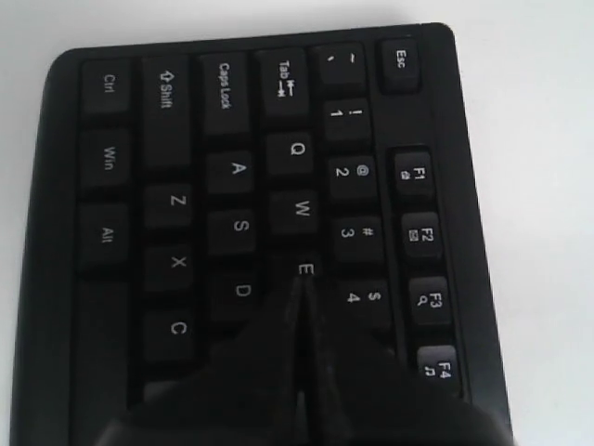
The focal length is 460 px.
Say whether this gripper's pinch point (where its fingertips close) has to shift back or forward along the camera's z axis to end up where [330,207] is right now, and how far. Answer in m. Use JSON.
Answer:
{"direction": "forward", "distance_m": 0.020}

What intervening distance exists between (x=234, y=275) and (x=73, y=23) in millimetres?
112

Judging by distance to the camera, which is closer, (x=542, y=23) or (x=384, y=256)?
(x=384, y=256)

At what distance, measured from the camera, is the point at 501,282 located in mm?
151

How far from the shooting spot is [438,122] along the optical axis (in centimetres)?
14.7

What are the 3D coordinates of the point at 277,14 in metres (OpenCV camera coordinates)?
(-0.007, -0.070, 0.169)

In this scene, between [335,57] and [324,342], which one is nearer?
[324,342]

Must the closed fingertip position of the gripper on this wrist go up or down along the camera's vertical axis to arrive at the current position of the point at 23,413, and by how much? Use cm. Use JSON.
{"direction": "down", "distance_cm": 2.7}

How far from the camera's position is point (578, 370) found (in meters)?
0.147

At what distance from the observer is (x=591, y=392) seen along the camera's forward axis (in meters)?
0.145

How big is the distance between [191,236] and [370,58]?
8.1 centimetres

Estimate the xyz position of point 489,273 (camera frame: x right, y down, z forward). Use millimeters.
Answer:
(58, 21, 138)

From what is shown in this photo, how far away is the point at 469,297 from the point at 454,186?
34mm

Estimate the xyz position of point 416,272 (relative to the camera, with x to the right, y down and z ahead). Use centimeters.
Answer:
(3.5, 2.0, 13.5)

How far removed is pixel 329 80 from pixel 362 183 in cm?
3.5

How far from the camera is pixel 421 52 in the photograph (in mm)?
151

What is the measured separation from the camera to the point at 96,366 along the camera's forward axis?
5.17 inches

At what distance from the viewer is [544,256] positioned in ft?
0.503

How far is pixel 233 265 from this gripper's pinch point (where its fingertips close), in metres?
0.030

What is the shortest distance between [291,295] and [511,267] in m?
0.088

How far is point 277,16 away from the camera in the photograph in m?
0.169

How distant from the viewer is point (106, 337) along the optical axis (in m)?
0.132

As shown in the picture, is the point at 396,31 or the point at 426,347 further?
the point at 396,31

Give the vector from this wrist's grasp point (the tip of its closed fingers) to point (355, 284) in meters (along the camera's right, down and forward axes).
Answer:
(0.016, -0.010, 0.014)

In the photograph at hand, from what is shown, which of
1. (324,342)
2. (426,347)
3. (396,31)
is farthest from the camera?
(396,31)

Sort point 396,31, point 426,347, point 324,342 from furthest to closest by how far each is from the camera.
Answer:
point 396,31, point 426,347, point 324,342

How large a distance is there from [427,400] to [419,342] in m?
0.075
